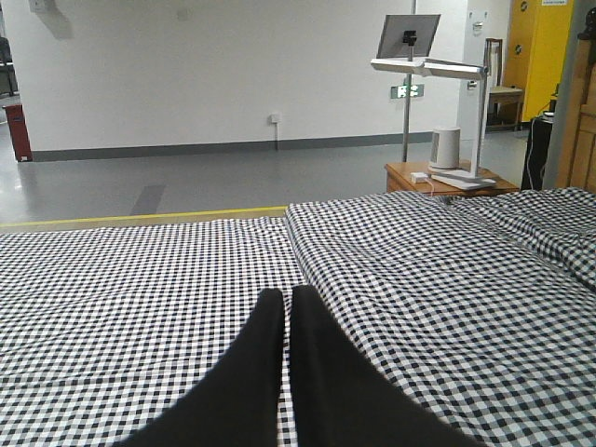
the surface at x=158, y=288 distance to camera: 1.09 m
extra camera distance the surface at x=188, y=193 compared to the surface at x=511, y=334: 2.82 m
the surface at x=381, y=211 camera range: 1.32 m
range to the surface at x=184, y=56: 4.51 m
farther target (the surface at x=261, y=265, the surface at x=262, y=101): the surface at x=262, y=101
straight-line distance the surface at x=158, y=288 to the surface at x=381, y=211: 0.64 m
